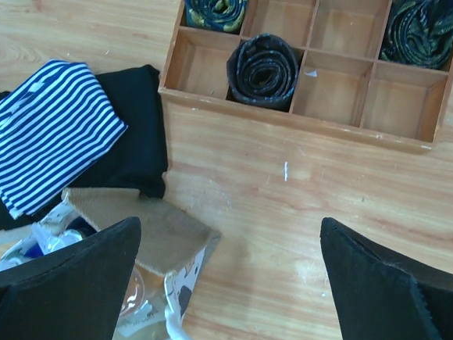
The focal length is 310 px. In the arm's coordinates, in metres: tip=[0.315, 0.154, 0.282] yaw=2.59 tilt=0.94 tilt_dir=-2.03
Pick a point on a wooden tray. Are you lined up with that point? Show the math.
Wooden tray: pixel (352, 95)
Going straight down, the gripper lands at: (262, 214)
Offset right in the picture: about 0.122 m
Offset up in the picture: about 0.158 m
Picture right, in the arm's axes = (cos(yaw), sin(yaw)) = (cos(2.59), sin(2.59)) = (-0.852, 0.524)
Picture up, in the arm's axes = (-sin(yaw), cos(yaw)) = (-0.524, -0.852)
Move = offset right * picture right + offset up * picture up = 0.122 * (-0.852, 0.524) + 0.158 * (-0.524, -0.852) = (-0.187, -0.071) m
New position = tip + move = (0.315, 0.154) + (-0.187, -0.071) = (0.128, 0.083) m
Length of the move = sqrt((-0.187)^2 + (-0.071)^2) = 0.200 m
Lined up (within 0.02 m)? 0.200 >= 0.02, so no
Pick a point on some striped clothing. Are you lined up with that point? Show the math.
Striped clothing: pixel (58, 123)
Going straight down, the gripper lands at: (262, 214)
Offset right in the picture: about -0.279 m
Offset up in the picture: about 0.124 m
Picture right, in the arm's axes = (cos(yaw), sin(yaw)) = (cos(2.59), sin(2.59)) = (-0.852, 0.524)
Picture up, in the arm's axes = (-sin(yaw), cos(yaw)) = (-0.524, -0.852)
Move = offset right * picture right + offset up * picture up = -0.279 * (-0.852, 0.524) + 0.124 * (-0.524, -0.852) = (0.173, -0.252) m
New position = tip + move = (0.315, 0.154) + (0.173, -0.252) = (0.488, -0.098) m
Length of the move = sqrt(0.173^2 + (-0.252)^2) = 0.306 m
Lined up (within 0.02 m)? 0.306 >= 0.02, so no
